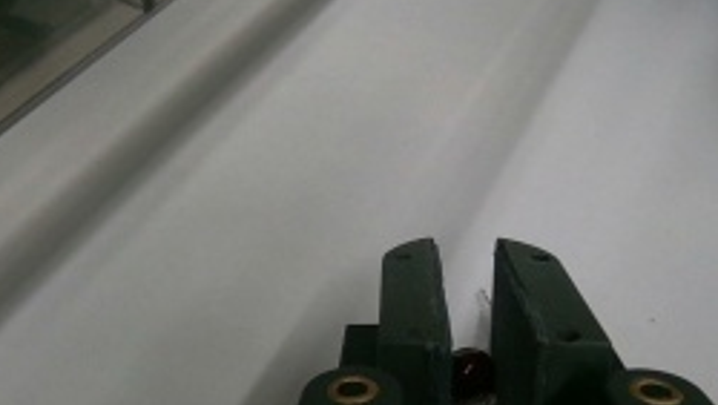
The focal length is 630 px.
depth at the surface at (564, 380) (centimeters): 7.0
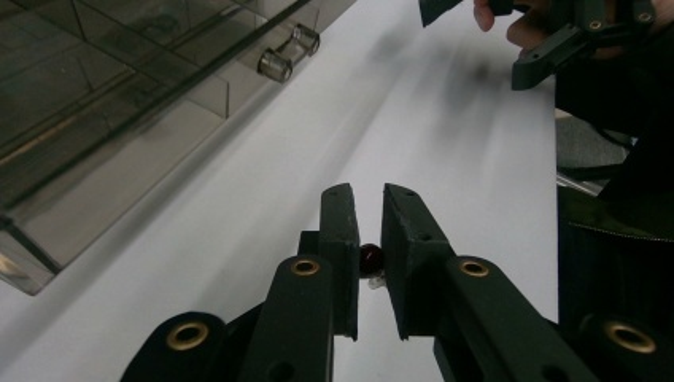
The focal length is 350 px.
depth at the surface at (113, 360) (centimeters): 13.8
